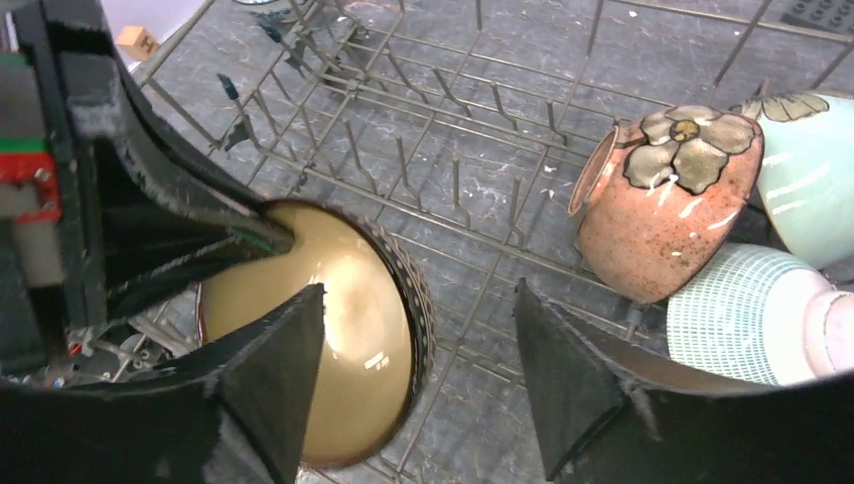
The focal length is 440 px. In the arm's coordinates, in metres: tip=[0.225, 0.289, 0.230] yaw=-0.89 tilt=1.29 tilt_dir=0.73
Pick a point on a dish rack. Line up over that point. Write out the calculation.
Dish rack: pixel (434, 121)
Where the gripper would land: (425, 300)
Error right in the image ≈ -0.025 m, after correcting for the viewing angle (in raw pixels, the point is right of the landing spot)
Error up in the image ≈ 0.243 m
Image right, in the arm's axes = (cos(yaw), sin(yaw)) = (cos(-0.89), sin(-0.89)) = (0.629, -0.777)
Image up, in the arm's axes = (-sin(yaw), cos(yaw)) = (0.777, 0.629)
Move = error right × image right + error up × image up = -0.025 × (0.629, -0.777) + 0.243 × (0.777, 0.629) = (0.173, 0.172) m
Target = tip + move = (0.225, 0.289) + (0.173, 0.172) = (0.398, 0.461) m
Distance to move = √(0.173² + 0.172²) = 0.244 m
Lined up before moving (within 0.02 m)? 0.244 ≥ 0.02, so no
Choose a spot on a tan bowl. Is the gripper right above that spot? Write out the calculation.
Tan bowl: pixel (671, 170)
Where the gripper would land: (425, 300)
Error right in the image ≈ 0.121 m
Error up in the image ≈ 0.081 m
Image right, in the arm's axes = (cos(yaw), sin(yaw)) = (cos(-0.89), sin(-0.89)) = (0.629, -0.777)
Image up, in the arm's axes = (-sin(yaw), cos(yaw)) = (0.777, 0.629)
Move = error right × image right + error up × image up = 0.121 × (0.629, -0.777) + 0.081 × (0.777, 0.629) = (0.139, -0.043) m
Target = tip + move = (0.225, 0.289) + (0.139, -0.043) = (0.364, 0.246) m
Distance to move = √(0.139² + (-0.043)²) = 0.145 m
Lined up (within 0.02 m)? 0.145 ≥ 0.02, so no
